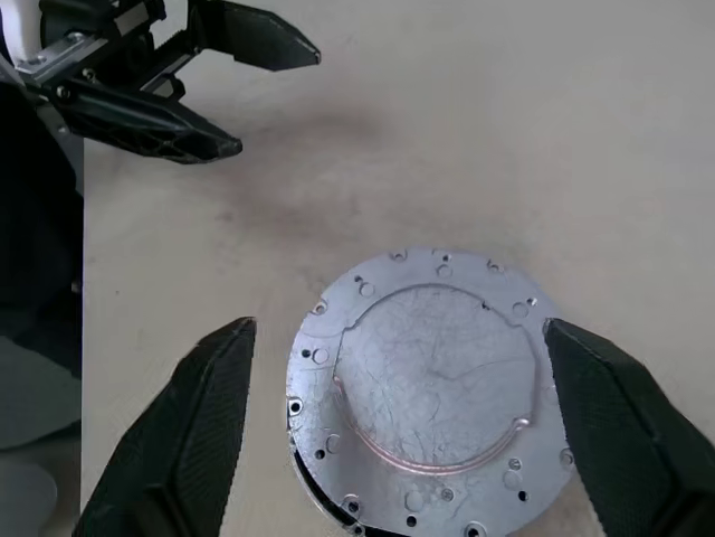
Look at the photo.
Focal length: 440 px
**Question:** From the camera, how far is the round silver lid at pixel <430, 382>?
**Answer:** 14.1 cm.

**Question:** Estimate the camera's range to the surface at <126, 134>.
**Answer:** 17.0 cm.

**Question:** Length of the straight line joining the round silver lid at pixel <430, 382> and the surface at <55, 99>?
**Answer:** 17.3 cm.

**Question:** I want to know how far the surface at <534, 514> is from the surface at <489, 482>.
**Answer:** 1.3 cm.

**Question:** Tell me which of the surface at <534, 514> and the surface at <658, 443> is more distant from the lens.
**Answer:** The surface at <534, 514>.

**Question:** What is the distance between the camera and the surface at <504, 205>?
**Answer:** 21.1 cm.

**Question:** Say the depth of the surface at <102, 248>.
**Answer:** 23.3 cm.

